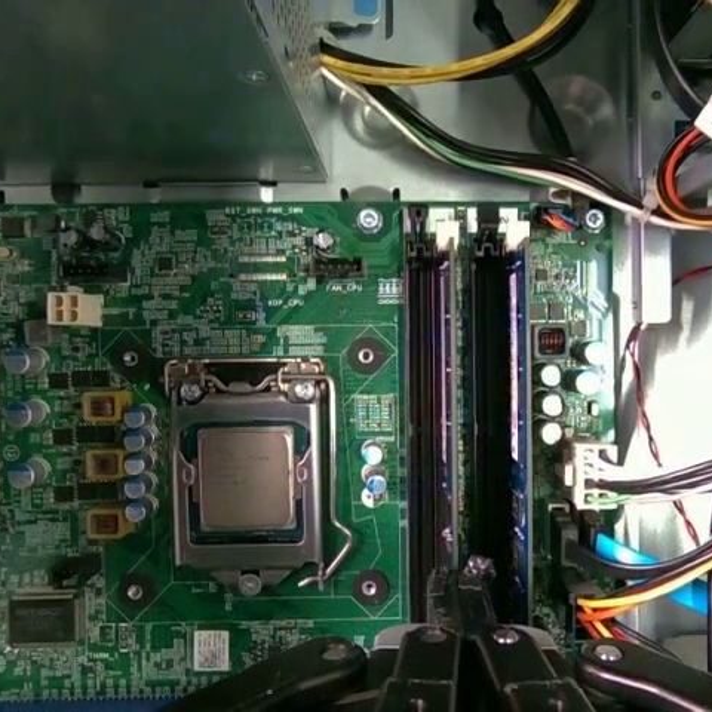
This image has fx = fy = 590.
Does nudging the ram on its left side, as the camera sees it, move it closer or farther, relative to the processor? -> farther
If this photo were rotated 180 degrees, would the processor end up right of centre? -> yes
